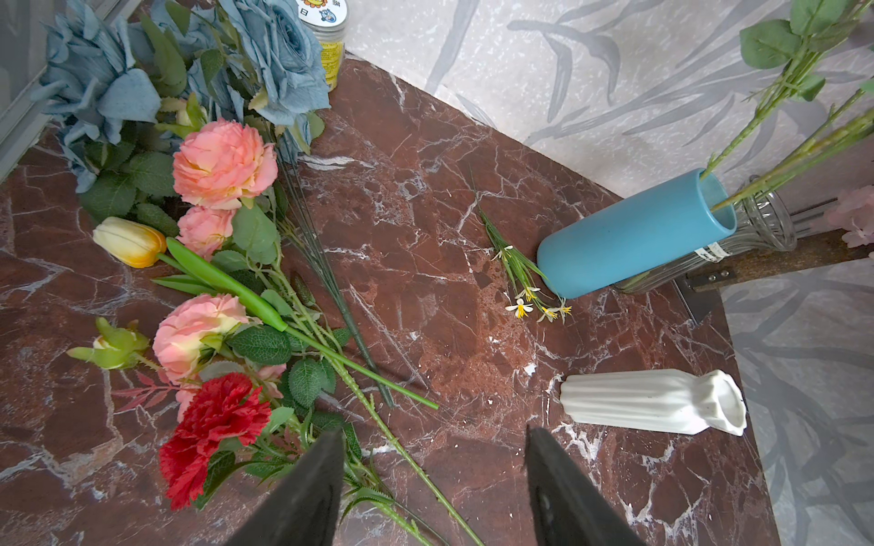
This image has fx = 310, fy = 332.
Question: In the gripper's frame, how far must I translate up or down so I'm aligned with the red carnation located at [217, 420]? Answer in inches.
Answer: down: 3.0

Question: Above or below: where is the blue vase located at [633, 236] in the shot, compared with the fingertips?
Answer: above

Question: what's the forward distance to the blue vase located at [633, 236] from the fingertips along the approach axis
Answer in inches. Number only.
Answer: 10.6

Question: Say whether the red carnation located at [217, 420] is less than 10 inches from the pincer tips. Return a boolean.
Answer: true

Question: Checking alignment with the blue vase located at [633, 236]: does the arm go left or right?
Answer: right

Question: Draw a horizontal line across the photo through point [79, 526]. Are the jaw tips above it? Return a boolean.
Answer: true

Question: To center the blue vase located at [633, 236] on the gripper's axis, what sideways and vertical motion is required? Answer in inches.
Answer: right: 9.0, down: 1.5

